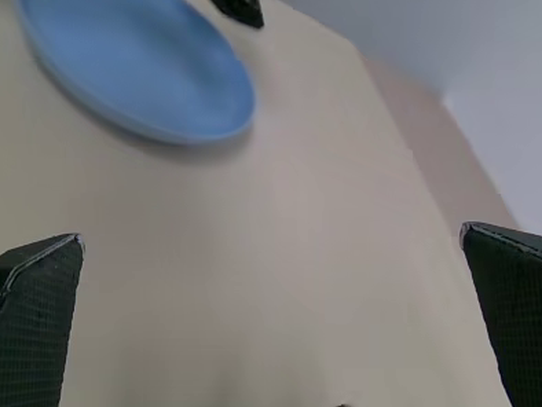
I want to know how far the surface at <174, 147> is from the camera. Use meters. 0.356m
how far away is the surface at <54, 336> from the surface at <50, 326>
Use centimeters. 0.3cm
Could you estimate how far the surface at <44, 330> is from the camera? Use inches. 3.1in
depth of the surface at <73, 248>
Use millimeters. 95mm
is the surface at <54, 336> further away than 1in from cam Yes
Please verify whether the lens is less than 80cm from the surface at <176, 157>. Yes
